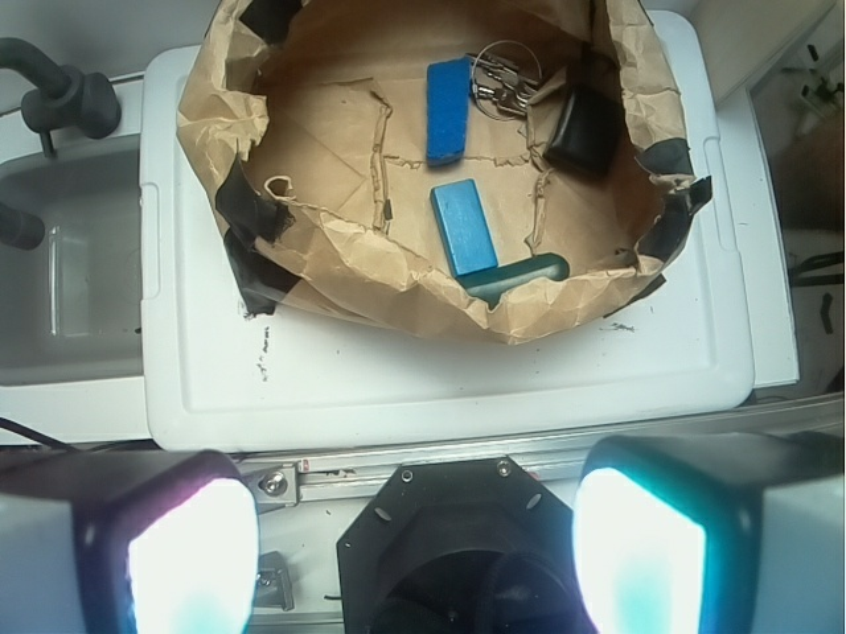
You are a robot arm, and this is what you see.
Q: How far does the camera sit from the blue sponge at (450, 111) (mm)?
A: I'd estimate 290 mm.
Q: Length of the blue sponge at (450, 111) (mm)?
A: Approximately 72 mm.
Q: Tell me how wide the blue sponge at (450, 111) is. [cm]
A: Something like 2.7 cm.
